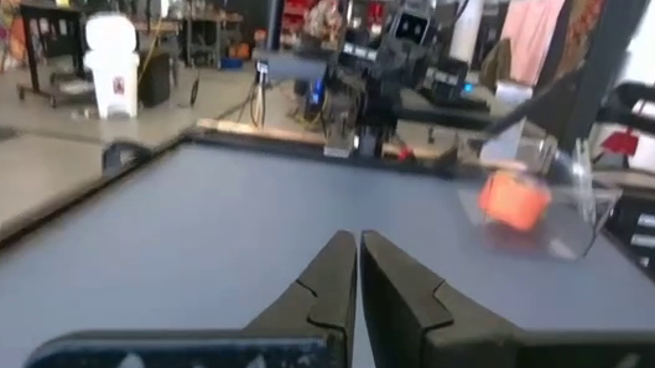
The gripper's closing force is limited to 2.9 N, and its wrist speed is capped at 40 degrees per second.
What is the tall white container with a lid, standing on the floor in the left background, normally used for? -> Most likely holding waste
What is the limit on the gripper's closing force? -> The gripper's closing force is limited to 2.9 N.
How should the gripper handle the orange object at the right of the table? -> Grasp it gently, avoiding the clear surfaces nearby
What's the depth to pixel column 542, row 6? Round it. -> 14 ft
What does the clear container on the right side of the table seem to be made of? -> Transparent plastic
